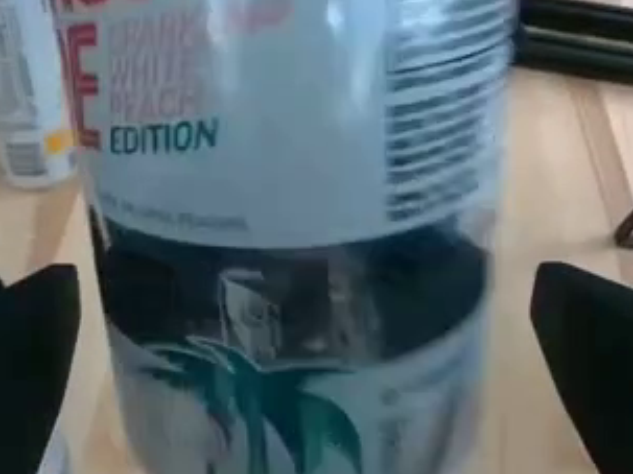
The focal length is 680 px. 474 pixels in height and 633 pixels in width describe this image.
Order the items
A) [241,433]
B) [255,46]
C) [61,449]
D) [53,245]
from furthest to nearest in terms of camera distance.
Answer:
[53,245], [61,449], [241,433], [255,46]

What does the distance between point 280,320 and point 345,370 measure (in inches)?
0.40

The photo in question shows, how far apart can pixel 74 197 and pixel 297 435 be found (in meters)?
0.339

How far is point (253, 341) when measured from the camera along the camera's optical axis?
8.1 cm

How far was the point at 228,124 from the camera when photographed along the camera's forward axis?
6.9 cm

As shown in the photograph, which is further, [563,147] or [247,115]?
[563,147]

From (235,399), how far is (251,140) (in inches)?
1.33

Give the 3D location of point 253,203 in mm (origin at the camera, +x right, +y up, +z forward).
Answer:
(-7, 4, 73)

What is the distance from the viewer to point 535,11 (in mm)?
548

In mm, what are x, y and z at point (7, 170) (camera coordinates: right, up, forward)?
(-175, 38, 369)

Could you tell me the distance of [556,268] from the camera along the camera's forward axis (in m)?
0.107

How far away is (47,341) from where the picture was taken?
90mm

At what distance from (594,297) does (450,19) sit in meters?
0.048

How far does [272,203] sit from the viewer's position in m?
0.073

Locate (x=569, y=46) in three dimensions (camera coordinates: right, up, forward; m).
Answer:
(0.193, 0.147, 0.530)

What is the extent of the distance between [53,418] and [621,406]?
7.6 centimetres

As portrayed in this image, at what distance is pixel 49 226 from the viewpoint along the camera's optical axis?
37.6 cm

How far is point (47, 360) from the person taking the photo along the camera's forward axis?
9.1 centimetres

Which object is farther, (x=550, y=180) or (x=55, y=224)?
(x=550, y=180)

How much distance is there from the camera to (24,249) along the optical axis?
1.197 ft

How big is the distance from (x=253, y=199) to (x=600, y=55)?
0.529 m

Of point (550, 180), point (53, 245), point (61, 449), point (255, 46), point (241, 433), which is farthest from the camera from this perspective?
point (550, 180)

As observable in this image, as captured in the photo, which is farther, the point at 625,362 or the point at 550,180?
the point at 550,180
